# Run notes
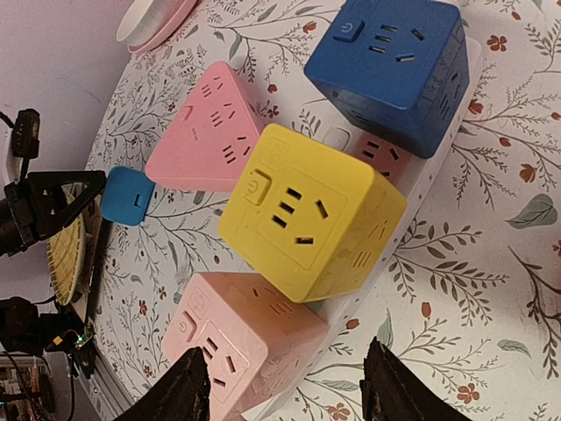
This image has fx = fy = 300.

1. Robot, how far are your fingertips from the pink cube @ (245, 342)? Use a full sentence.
The pink cube @ (245, 342) is located 1.2in from the end effector's fingertips.
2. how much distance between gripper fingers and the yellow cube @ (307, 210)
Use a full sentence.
The straight-line distance between the gripper tips and the yellow cube @ (307, 210) is 2.2in.
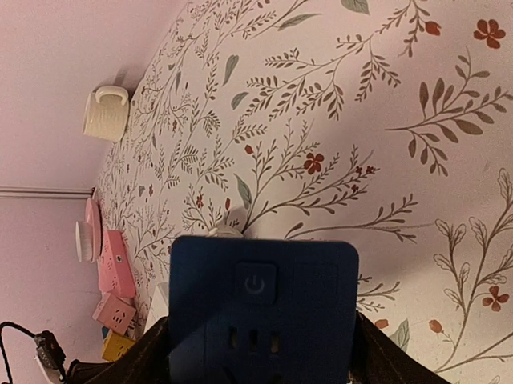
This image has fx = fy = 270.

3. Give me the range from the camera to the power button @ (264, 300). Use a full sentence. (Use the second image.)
The z-distance from the camera to the power button @ (264, 300) is 2.9in.
